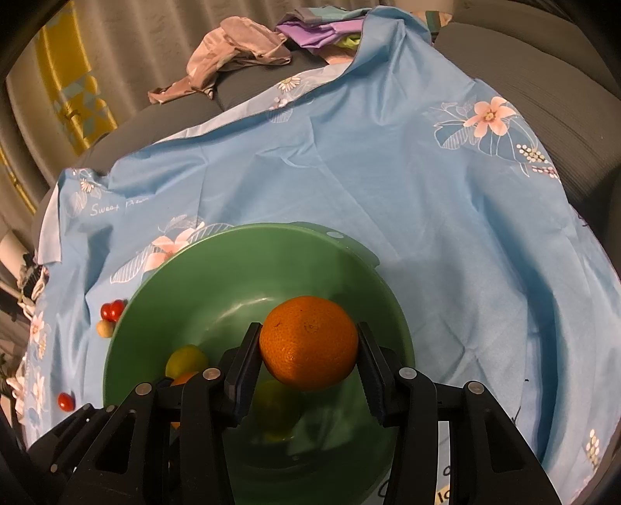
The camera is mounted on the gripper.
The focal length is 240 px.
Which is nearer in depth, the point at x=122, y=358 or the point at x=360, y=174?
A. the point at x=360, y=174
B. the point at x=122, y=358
B. the point at x=122, y=358
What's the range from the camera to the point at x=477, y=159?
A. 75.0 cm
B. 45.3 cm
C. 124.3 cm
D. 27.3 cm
D. 27.3 cm
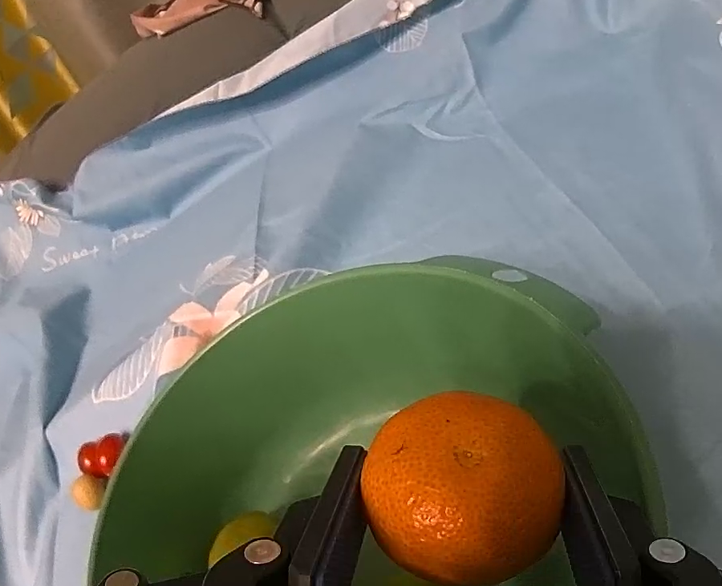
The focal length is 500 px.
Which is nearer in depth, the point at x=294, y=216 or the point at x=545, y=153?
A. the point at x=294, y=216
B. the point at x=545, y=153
B. the point at x=545, y=153
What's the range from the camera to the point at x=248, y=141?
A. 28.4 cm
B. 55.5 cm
B. 55.5 cm
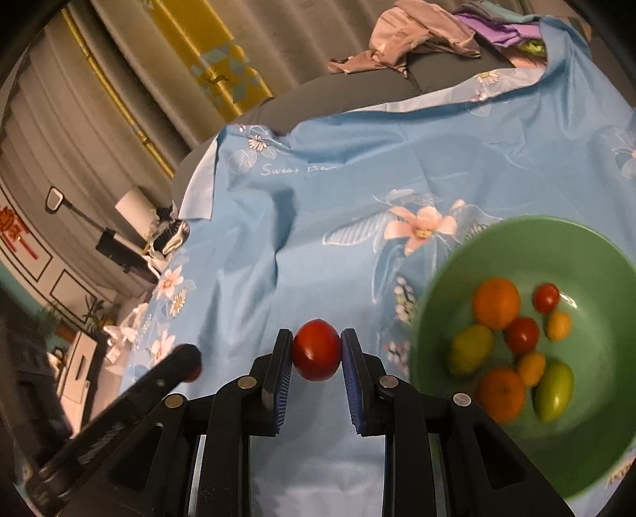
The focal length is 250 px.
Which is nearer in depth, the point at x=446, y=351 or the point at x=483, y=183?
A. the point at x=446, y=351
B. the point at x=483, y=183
A. the point at x=446, y=351
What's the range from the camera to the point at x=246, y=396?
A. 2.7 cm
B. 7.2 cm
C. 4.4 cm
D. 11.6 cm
B. 7.2 cm
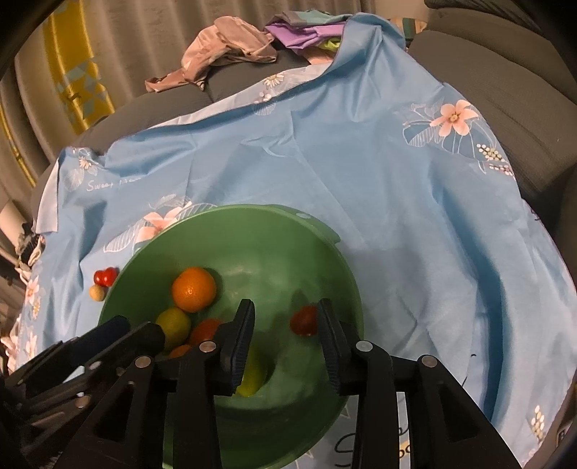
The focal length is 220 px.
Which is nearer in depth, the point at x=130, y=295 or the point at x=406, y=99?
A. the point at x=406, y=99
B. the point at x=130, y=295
B. the point at x=130, y=295
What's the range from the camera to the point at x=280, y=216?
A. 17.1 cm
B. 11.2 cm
A. 17.1 cm
